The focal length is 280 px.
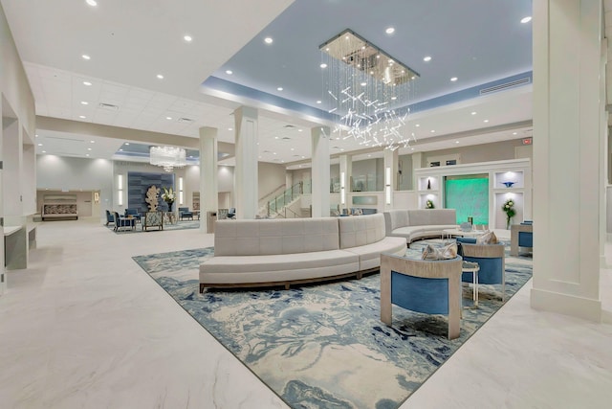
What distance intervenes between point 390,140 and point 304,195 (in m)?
7.94

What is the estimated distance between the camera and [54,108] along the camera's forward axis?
880 cm

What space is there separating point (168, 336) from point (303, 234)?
2.38 meters

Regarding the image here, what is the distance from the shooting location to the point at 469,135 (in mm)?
11891

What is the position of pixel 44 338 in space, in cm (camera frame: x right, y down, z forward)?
(-246, 126, 264)

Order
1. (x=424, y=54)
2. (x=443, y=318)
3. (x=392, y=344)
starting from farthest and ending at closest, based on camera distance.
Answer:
(x=424, y=54) → (x=443, y=318) → (x=392, y=344)

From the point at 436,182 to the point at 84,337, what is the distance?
13207 millimetres

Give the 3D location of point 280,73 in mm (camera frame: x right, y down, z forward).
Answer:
(-658, -3401, 7285)

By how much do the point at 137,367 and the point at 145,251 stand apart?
226 inches

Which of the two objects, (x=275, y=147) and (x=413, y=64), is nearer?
(x=413, y=64)

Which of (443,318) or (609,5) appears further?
(609,5)

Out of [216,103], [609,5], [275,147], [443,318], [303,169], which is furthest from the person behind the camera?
[303,169]

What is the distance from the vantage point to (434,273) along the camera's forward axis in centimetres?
258

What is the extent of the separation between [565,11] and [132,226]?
1446 centimetres

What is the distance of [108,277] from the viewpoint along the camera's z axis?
480cm

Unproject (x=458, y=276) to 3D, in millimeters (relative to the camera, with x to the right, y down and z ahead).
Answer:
(1422, 669, 2617)

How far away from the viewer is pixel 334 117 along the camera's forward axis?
418 inches

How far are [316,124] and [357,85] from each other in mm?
2483

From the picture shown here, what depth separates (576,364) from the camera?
2184mm

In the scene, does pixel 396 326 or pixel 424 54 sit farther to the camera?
pixel 424 54

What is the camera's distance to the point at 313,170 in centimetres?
1087

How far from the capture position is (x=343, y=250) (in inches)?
185

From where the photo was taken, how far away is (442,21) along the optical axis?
16.9 ft
